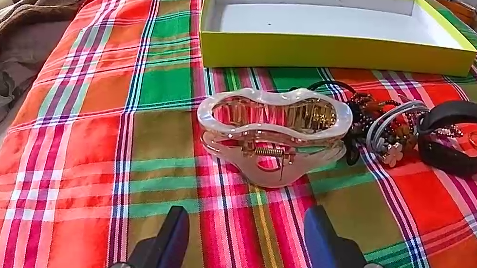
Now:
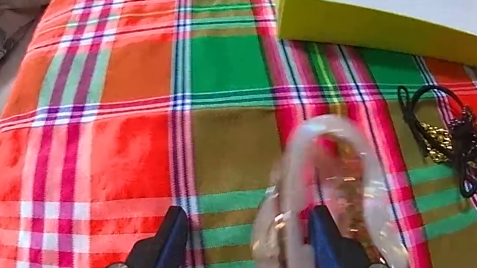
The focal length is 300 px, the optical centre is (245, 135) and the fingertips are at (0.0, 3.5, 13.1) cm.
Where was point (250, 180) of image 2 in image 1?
[169, 151]
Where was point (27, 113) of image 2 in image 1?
[29, 121]
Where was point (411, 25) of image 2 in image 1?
[314, 41]
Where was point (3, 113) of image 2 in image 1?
[12, 123]
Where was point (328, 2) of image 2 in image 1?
[233, 35]
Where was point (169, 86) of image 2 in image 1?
[124, 101]
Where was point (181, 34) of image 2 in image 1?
[138, 70]
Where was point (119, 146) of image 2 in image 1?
[86, 134]
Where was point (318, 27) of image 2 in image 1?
[231, 55]
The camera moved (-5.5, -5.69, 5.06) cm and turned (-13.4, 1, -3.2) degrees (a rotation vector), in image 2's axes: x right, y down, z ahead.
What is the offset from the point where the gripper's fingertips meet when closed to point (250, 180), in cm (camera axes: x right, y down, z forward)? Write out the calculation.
In image 1: (169, 151)
Lens distortion: small
With the camera's turn undone = (169, 151) rotated by (13.4, -1, 3.2) degrees = (163, 76)
Disparity in y = 76 - 180 = -104 px
Pixels from centre = 76 - 135 = -59 px
Depth = (focal length × move down - pixels from centre × move ahead) / disparity = (300 × (-5.69) - (-59) × 5.06) / (-104) = (-1707 - (-298.54)) / (-104) = -1408.46 / (-104) = 13.5 cm
Right of the camera = (x - centre x) × depth / focal length = (250 - 245) × 13.5 / 300 = 0.2 cm
Down from the camera = (y - centre y) × depth / focal length = (180 - 135) × 13.5 / 300 = 2.0 cm
Offset = (right, down, depth) - fingertips = (0.2, 2.0, 13.5) - (0.0, 3.5, 13.1) = (0.2, -1.5, 0.4) cm
Would the fingertips close on that exact spot? maybe
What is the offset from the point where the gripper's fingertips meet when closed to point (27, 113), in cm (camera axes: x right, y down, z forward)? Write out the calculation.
In image 1: (29, 121)
Lens distortion: large, but it mostly cancels out here
With the camera's turn undone = (29, 121) rotated by (13.4, -1, 3.2) degrees = (14, 35)
Disparity in y = 35 - 113 = -78 px
Pixels from centre = 35 - 135 = -100 px
Depth = (focal length × move down - pixels from centre × move ahead) / disparity = (300 × (-5.69) - (-100) × 5.06) / (-78) = (-1707 - (-506)) / (-78) = -1201 / (-78) = 15.4 cm
Right of the camera ≈ -13.9 cm
Down from the camera ≈ -1.4 cm
Offset = (right, down, depth) - fingertips = (-13.9, -1.4, 15.4) - (0.0, 3.5, 13.1) = (-13.9, -4.9, 2.3) cm
Would the fingertips close on that exact spot? no
